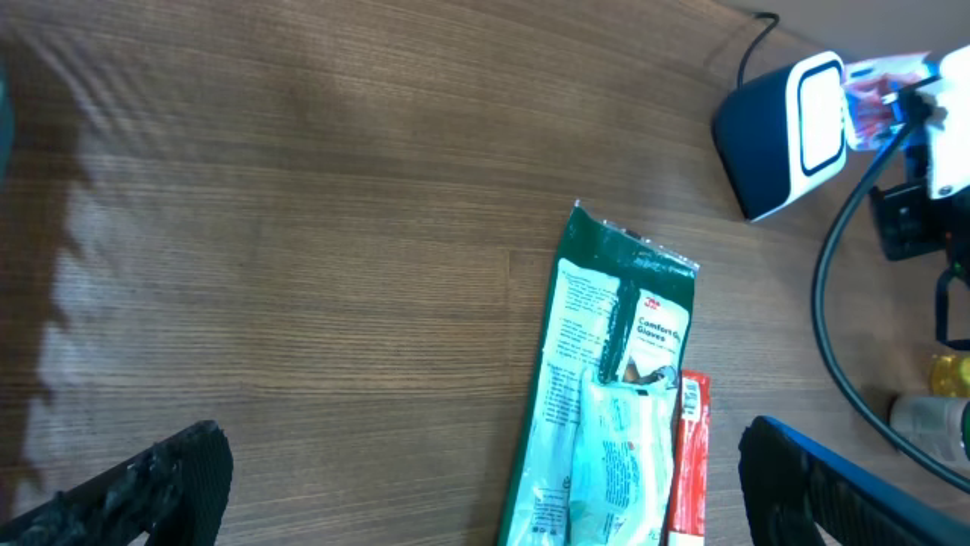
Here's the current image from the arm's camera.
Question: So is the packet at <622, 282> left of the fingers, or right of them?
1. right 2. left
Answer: 1. right

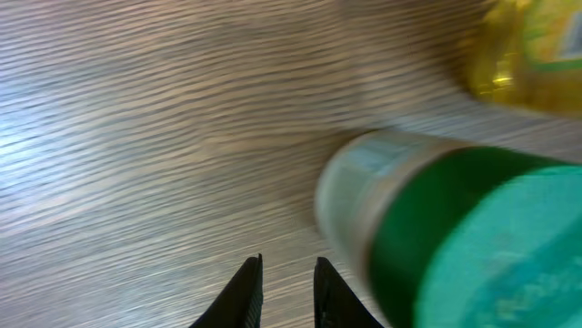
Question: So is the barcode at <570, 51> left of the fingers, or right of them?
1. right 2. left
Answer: 1. right

